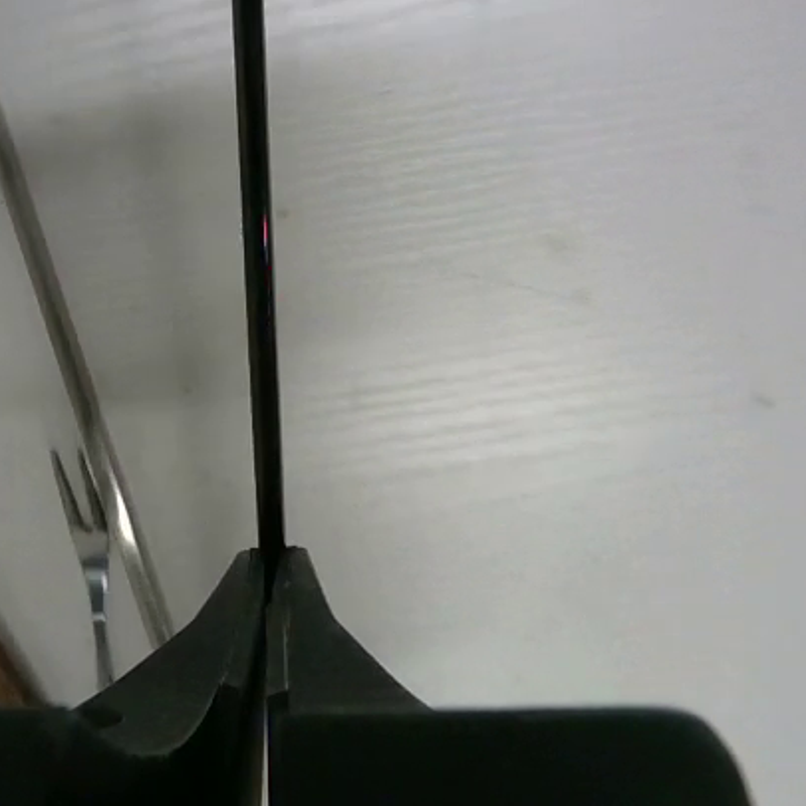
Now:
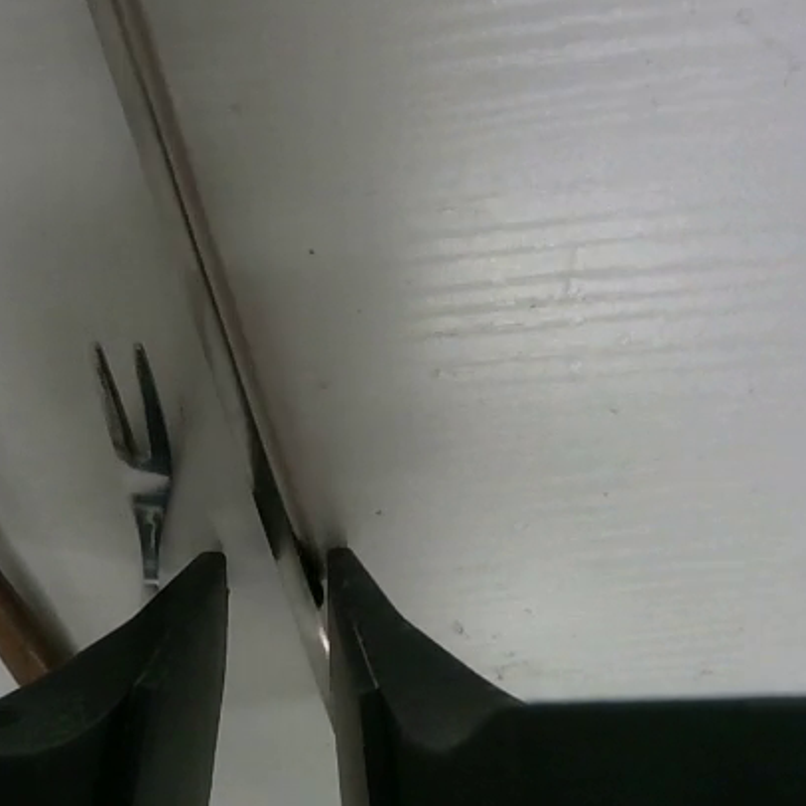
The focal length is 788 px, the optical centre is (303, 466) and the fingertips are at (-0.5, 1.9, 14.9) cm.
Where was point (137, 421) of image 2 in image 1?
[83, 504]
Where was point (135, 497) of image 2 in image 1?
[83, 561]
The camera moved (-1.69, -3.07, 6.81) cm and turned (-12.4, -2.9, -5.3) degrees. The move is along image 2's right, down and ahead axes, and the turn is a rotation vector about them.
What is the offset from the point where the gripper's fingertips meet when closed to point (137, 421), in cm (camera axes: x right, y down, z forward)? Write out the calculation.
In image 1: (83, 504)
Lens distortion: small
Without the rotation = (83, 504) rotated by (12.4, 2.9, 5.3) degrees = (128, 314)
Disparity in y = 314 − 421 = -107 px
Pixels from centre = 314 − 466 = -152 px
Depth = (focal length × move down − pixels from centre × move ahead) / disparity = (788 × (-3.07) − (-152) × 6.81) / (-107) = (-2419.16 − (-1035.12)) / (-107) = -1384.04 / (-107) = 12.9 cm
Right of the camera = (x − centre x) × depth / focal length = (137 − 303) × 12.9 / 788 = -2.7 cm
Down from the camera = (y − centre y) × depth / focal length = (421 − 466) × 12.9 / 788 = -0.7 cm
Offset = (right, down, depth) − fingertips = (-2.7, -0.7, 12.9) − (-0.5, 1.9, 14.9) = (-2.2, -2.6, -2.0) cm
Between the fingers? no
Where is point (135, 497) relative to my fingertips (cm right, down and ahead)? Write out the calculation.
In image 1: (83, 561)
Lens distortion: small
Without the rotation = (83, 561) rotated by (12.4, 2.9, 5.3) degrees = (126, 371)
Disparity in y = 371 − 497 = -126 px
Pixels from centre = 371 − 466 = -95 px
Depth = (focal length × move down − pixels from centre × move ahead) / disparity = (788 × (-3.07) − (-95) × 6.81) / (-126) = (-2419.16 − (-646.95)) / (-126) = -1772.21 / (-126) = 14.1 cm
Right of the camera = (x − centre x) × depth / focal length = (135 − 303) × 14.1 / 788 = -3.0 cm
Down from the camera = (y − centre y) × depth / focal length = (497 − 466) × 14.1 / 788 = 0.6 cm
Offset = (right, down, depth) − fingertips = (-3.0, 0.6, 14.1) − (-0.5, 1.9, 14.9) = (-2.5, -1.3, -0.8) cm
Between the fingers? maybe
